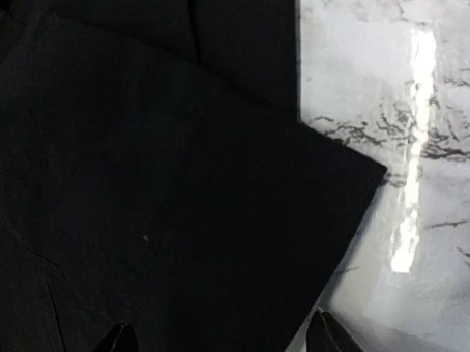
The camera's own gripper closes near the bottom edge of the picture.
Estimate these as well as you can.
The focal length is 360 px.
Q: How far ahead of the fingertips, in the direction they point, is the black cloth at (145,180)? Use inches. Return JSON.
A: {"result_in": 2.0}
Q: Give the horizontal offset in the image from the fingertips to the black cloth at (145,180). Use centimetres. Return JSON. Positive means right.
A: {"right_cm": -2.7}
